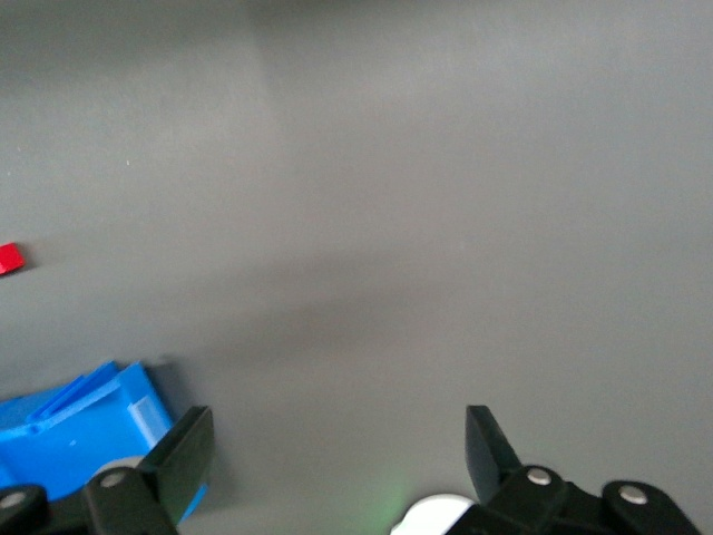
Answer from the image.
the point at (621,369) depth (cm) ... 61.3
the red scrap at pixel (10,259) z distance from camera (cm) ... 60.2
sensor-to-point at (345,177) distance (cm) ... 55.1
